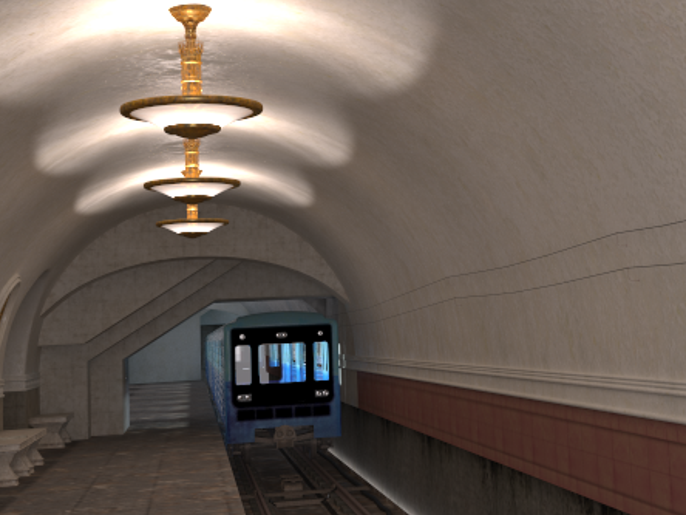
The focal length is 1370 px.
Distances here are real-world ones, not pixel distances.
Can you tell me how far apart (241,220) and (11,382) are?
15.1 ft

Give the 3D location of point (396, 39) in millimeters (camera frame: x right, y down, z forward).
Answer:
(373, -1540, 9637)

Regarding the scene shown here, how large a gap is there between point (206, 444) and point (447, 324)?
7.80m

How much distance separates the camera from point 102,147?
51.2 ft

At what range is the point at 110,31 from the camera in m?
10.4

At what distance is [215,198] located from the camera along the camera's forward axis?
23.5 metres

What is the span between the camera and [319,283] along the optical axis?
82.3 feet

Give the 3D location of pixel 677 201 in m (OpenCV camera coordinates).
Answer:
(1.88, -0.31, 7.57)

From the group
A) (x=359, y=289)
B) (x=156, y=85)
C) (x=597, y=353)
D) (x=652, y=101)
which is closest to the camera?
(x=652, y=101)

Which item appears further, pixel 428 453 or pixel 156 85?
pixel 428 453

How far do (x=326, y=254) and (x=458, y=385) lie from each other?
28.1ft

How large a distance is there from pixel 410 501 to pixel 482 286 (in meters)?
7.44

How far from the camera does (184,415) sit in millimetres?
32019

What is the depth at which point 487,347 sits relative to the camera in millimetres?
13762

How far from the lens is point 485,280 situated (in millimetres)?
13138

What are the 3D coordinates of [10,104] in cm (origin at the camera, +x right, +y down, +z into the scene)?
(-266, -124, 1133)

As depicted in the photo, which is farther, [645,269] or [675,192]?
[645,269]

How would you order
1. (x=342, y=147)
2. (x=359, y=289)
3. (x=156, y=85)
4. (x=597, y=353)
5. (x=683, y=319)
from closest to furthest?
(x=683, y=319) → (x=597, y=353) → (x=156, y=85) → (x=342, y=147) → (x=359, y=289)

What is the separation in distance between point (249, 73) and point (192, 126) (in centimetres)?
270

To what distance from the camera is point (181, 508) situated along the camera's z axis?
14.0m

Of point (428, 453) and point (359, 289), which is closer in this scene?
point (428, 453)

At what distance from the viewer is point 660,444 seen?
28.6 ft

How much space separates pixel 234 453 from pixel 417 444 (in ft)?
29.6
